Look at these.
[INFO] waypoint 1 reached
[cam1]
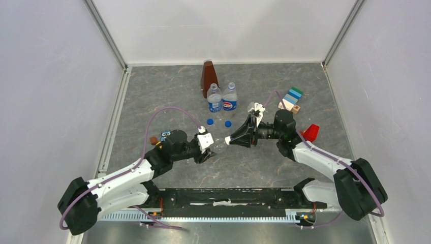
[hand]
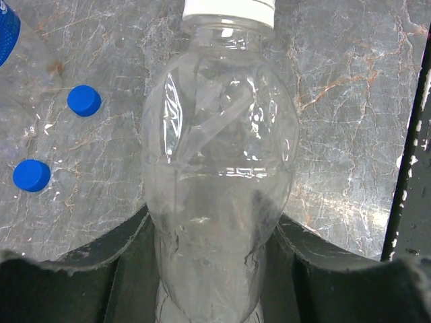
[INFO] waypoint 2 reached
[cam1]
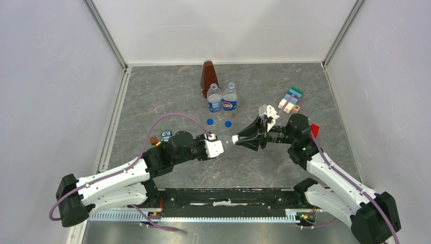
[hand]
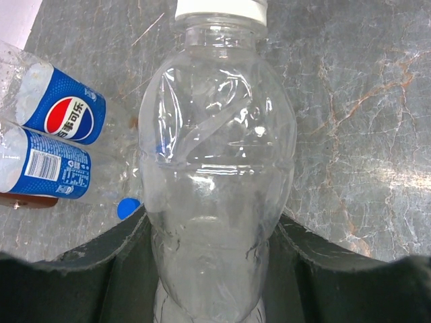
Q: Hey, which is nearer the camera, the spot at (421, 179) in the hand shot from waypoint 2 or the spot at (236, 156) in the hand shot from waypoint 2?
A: the spot at (236, 156) in the hand shot from waypoint 2
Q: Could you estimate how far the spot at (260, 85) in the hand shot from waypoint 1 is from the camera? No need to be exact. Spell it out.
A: eighty-six millimetres
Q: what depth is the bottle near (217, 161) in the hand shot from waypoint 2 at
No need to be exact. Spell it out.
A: eighty-three millimetres
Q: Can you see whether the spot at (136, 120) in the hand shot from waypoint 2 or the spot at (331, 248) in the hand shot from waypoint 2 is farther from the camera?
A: the spot at (136, 120) in the hand shot from waypoint 2
